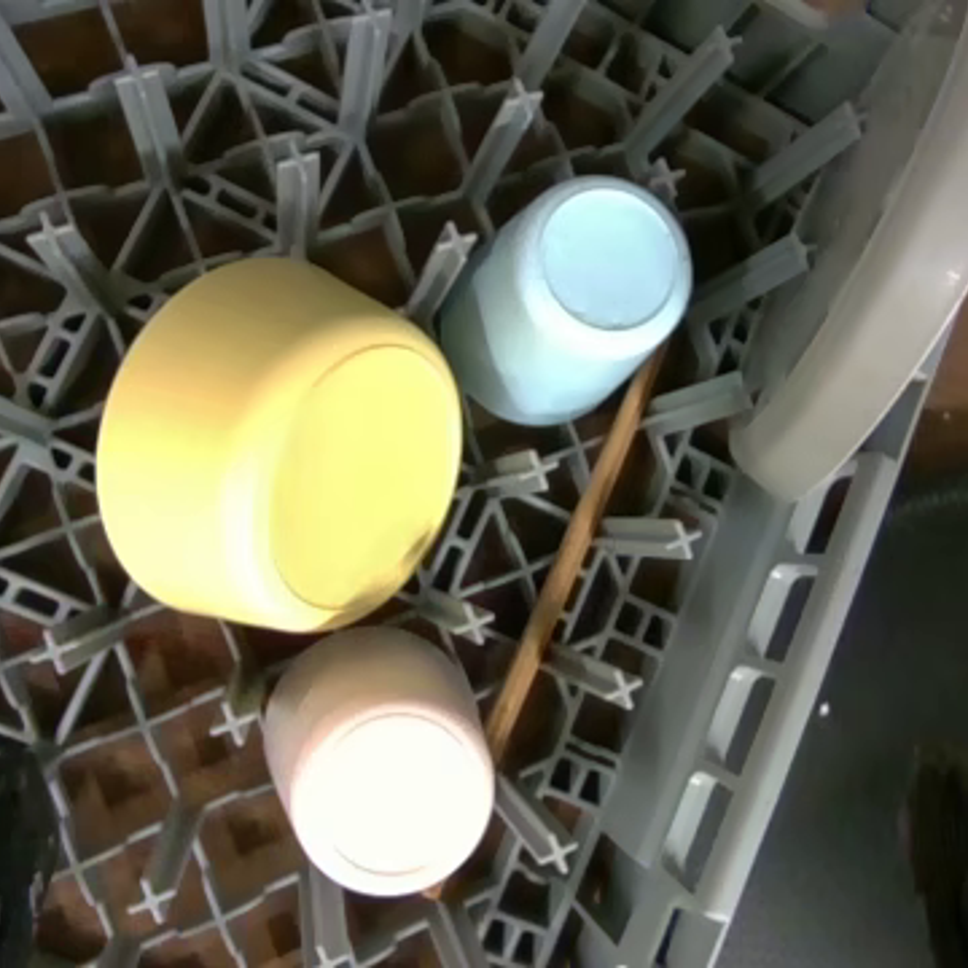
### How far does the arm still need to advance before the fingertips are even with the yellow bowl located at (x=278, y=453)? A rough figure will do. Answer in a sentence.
Looking down the gripper's axis, the fingertips are behind the yellow bowl located at (x=278, y=453) by 5 inches.

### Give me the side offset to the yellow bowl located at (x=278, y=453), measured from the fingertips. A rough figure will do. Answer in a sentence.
Centering the tool tip on the yellow bowl located at (x=278, y=453) calls for a sideways translation of 2 inches to the left.

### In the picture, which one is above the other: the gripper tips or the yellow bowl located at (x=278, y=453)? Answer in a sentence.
In the picture, the yellow bowl located at (x=278, y=453) is above the gripper tips.

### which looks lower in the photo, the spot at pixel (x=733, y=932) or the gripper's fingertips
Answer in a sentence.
The spot at pixel (x=733, y=932) is lower in the photo.

